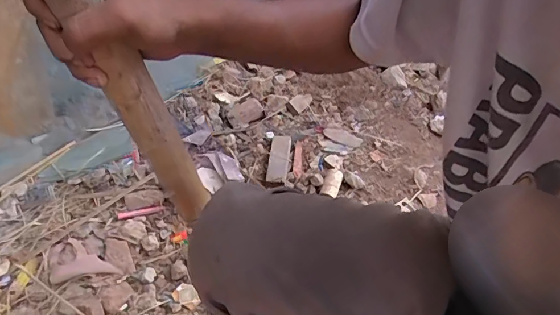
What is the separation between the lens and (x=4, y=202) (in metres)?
0.887

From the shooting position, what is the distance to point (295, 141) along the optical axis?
1024 mm

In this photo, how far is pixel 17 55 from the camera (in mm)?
885

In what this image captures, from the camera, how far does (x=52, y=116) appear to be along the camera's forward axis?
1.013 meters

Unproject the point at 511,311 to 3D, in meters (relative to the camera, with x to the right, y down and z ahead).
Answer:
(0.189, 0.126, 0.337)

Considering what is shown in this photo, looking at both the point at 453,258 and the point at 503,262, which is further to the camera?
the point at 453,258

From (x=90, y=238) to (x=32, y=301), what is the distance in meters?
0.148

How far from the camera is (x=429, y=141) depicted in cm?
104.6

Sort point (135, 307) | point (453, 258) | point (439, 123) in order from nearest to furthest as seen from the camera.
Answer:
point (453, 258), point (135, 307), point (439, 123)

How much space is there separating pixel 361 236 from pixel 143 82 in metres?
0.228

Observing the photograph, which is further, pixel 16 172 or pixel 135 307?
pixel 16 172

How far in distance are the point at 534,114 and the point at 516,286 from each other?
0.145m

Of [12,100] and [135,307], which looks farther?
[12,100]

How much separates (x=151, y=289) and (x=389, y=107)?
0.743 meters

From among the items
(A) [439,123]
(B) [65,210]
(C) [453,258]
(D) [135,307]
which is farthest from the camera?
(A) [439,123]

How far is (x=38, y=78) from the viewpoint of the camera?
94.6cm

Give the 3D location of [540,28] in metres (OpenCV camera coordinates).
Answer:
(0.158, -0.078, 0.251)

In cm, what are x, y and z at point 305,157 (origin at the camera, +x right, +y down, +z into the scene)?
(6.1, 0.1, 99.7)

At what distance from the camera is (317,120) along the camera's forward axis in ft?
3.551

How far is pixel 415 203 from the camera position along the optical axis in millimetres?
935

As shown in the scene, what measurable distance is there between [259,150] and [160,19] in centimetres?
72.2

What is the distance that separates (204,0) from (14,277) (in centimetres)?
74.6

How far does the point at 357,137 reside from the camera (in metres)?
1.052
